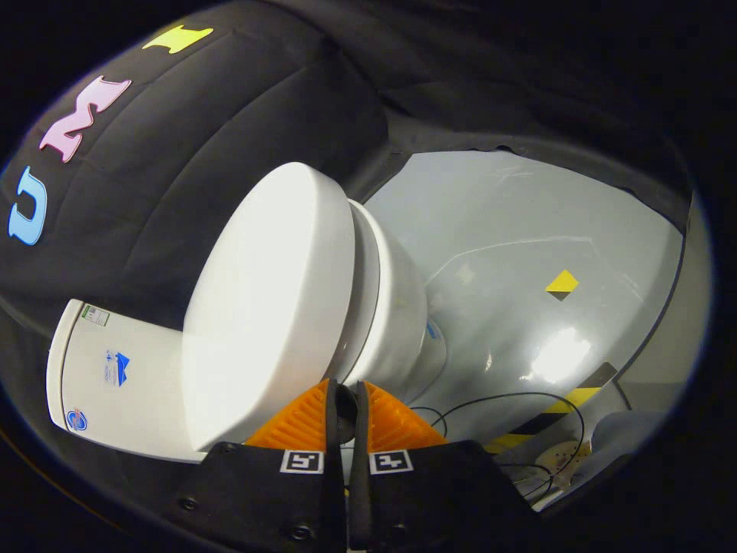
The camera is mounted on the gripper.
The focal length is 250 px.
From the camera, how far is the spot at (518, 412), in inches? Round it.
11 inches or so.
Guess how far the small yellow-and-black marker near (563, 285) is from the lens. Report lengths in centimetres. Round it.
Approximately 31 centimetres.
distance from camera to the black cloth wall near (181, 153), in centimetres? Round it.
Roughly 45 centimetres.
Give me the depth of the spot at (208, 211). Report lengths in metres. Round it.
The camera is 0.60 metres from the spot at (208, 211).
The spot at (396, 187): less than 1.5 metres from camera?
Yes.
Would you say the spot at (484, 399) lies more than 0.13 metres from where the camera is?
Yes.
